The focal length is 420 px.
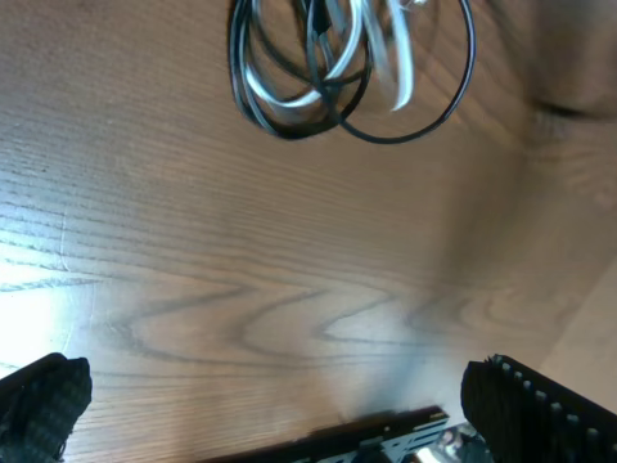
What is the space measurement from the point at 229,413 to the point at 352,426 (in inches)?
8.67

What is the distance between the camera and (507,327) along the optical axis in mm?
694

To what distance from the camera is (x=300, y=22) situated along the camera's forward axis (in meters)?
0.253

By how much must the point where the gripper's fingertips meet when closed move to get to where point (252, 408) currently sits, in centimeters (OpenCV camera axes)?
(-4.7, 13.9, 30.9)

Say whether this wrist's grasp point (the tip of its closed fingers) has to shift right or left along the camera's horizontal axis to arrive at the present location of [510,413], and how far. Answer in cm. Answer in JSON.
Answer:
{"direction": "right", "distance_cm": 4.9}

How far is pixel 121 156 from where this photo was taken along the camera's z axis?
8.91 inches

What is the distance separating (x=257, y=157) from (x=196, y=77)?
67 mm

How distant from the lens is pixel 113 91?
21.0 cm

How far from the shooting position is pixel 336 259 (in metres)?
0.374

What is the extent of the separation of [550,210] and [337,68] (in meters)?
0.436

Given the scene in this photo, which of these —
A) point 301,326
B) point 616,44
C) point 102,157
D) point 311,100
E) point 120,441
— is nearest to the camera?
point 102,157

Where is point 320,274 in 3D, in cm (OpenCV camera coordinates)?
(1.0, 3.8, 37.1)

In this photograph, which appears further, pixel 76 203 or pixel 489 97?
pixel 489 97

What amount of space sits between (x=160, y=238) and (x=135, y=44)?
0.116 m

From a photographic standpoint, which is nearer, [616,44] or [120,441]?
[120,441]

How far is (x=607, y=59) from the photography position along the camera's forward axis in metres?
0.485

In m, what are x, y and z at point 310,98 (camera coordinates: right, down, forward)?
(0.001, -0.089, 0.282)

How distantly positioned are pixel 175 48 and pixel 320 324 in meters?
0.276

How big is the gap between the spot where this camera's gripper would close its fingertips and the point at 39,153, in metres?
0.183

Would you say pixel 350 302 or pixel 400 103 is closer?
pixel 400 103

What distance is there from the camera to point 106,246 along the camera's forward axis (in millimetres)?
245

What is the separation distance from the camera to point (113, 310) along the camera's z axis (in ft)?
0.876

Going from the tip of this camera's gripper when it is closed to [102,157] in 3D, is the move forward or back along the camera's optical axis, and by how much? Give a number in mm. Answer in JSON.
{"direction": "forward", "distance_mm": 126}

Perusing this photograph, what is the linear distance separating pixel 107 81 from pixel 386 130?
209 mm

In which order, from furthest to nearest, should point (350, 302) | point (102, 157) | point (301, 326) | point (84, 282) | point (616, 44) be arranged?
1. point (616, 44)
2. point (350, 302)
3. point (301, 326)
4. point (84, 282)
5. point (102, 157)

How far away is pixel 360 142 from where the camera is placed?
326 mm

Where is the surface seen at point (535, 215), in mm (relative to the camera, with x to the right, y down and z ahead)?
(294, -21, 563)
